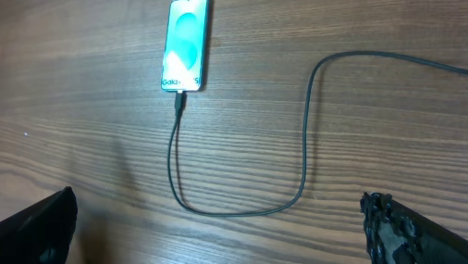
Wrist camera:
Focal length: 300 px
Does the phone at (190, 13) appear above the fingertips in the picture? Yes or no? Yes.
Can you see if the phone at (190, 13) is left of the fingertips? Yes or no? Yes.
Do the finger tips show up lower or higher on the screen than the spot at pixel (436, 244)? Higher.
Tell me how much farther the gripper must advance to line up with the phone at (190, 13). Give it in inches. About 15.4 in.
